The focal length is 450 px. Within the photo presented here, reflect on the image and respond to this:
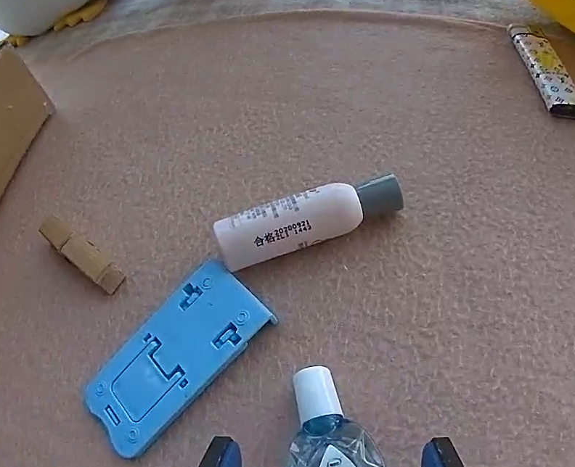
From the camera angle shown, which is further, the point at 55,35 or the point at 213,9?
the point at 55,35

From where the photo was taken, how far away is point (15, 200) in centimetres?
23.7

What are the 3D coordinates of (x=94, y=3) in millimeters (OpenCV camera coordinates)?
(-189, -235, 373)

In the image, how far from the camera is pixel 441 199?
178 millimetres

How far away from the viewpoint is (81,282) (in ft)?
0.62

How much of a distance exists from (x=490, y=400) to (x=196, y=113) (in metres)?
0.20

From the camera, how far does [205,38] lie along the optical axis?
28.4 cm

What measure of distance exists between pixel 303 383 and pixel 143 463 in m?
0.07

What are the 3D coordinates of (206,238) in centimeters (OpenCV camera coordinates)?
(-3.4, 0.1, 18.8)

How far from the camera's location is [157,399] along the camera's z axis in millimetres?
148

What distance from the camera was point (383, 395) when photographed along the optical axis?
0.14 meters

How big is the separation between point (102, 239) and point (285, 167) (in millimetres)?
92

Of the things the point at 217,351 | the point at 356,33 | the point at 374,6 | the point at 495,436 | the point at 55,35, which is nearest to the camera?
the point at 495,436

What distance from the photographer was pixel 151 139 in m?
0.23

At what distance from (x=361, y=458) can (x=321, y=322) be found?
0.176ft

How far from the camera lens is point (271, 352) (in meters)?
0.15

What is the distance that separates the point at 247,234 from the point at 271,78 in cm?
11.9

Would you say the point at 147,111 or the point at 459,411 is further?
the point at 147,111

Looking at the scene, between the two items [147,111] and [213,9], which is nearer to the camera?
[147,111]

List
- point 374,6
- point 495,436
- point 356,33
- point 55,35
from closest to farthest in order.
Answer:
point 495,436 → point 356,33 → point 374,6 → point 55,35

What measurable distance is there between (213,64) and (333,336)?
0.19 m

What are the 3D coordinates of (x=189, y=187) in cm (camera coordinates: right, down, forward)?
(-4.5, -2.2, 20.6)

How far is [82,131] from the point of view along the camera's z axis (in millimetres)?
255
